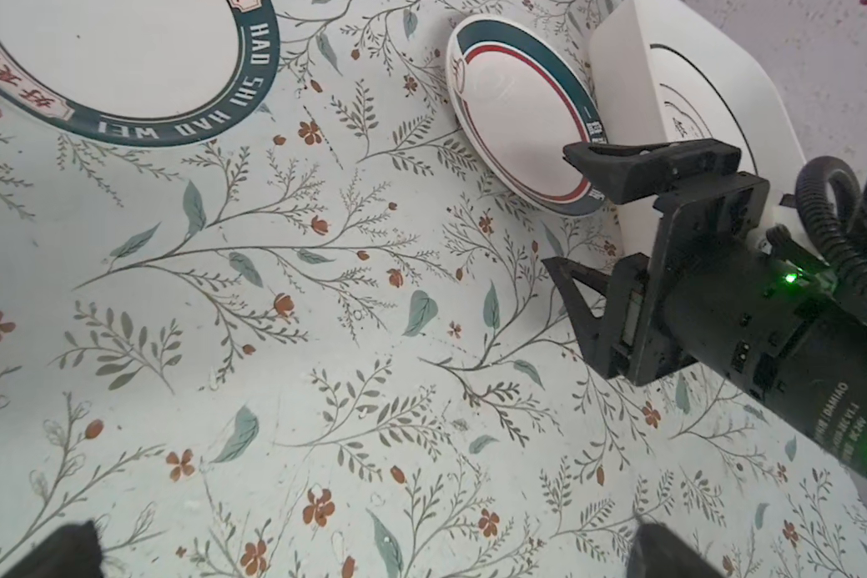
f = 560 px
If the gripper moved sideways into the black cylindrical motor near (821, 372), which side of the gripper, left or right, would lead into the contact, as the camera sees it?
right
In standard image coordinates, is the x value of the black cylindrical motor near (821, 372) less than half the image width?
no
